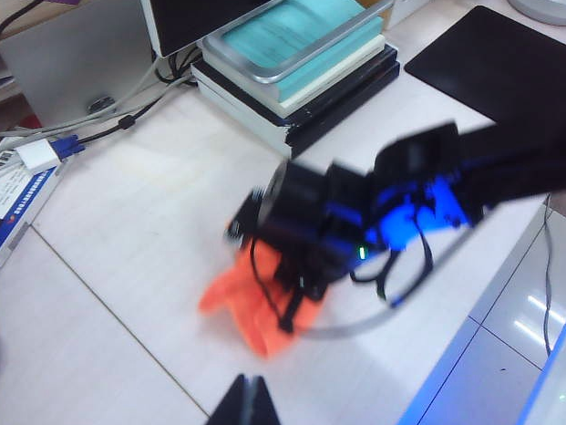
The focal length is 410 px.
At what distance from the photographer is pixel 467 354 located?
1245 millimetres

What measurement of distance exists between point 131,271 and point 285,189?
27.9cm

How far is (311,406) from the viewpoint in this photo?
17.45 inches

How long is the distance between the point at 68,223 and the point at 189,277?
18.1 centimetres

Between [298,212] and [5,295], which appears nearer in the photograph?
[298,212]

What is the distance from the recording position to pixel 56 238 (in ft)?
1.771

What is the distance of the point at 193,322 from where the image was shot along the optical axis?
0.487 meters

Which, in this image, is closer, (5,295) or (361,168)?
(5,295)

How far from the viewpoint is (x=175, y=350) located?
469 mm

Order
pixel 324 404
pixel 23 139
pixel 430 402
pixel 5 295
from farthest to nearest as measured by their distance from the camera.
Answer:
pixel 430 402
pixel 23 139
pixel 5 295
pixel 324 404

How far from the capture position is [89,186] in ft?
1.928

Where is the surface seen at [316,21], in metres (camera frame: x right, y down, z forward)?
(0.054, -0.305, 0.665)

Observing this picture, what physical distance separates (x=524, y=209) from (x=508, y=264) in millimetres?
937

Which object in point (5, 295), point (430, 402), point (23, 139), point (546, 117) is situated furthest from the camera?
point (430, 402)

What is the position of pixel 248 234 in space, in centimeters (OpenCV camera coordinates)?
(-3.5, 2.2, 41.2)

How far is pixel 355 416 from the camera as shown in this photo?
0.440 m

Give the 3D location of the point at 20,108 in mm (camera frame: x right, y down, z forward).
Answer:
(-386, -152, 619)

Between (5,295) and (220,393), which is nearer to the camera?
(220,393)

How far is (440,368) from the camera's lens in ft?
3.994

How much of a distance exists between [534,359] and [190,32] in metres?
1.326

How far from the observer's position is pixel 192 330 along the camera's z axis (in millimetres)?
482

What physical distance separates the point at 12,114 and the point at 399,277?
1.958ft
